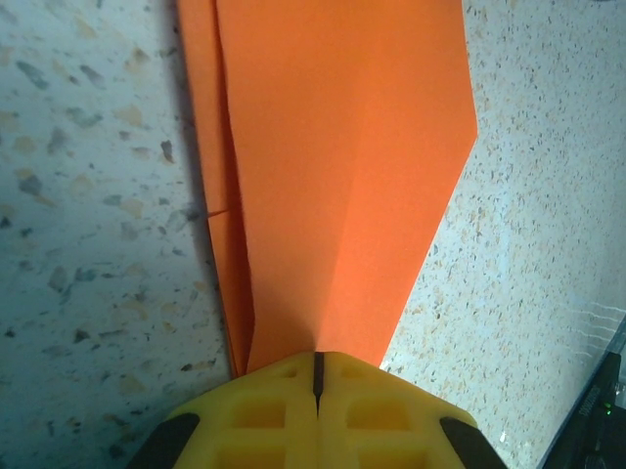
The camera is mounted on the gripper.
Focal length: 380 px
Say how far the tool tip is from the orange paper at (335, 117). I'd put it at 62 millimeters.
